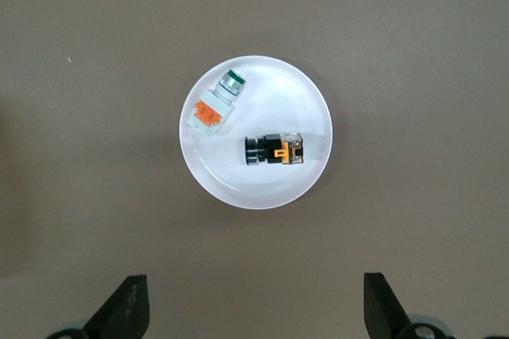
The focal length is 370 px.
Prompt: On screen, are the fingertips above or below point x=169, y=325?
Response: above

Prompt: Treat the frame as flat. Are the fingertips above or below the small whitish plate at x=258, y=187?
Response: below

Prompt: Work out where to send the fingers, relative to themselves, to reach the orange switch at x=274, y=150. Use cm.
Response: right by 0.7, then up by 2.7, then forward by 26.0

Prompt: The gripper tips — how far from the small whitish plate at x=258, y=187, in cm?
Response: 29.8

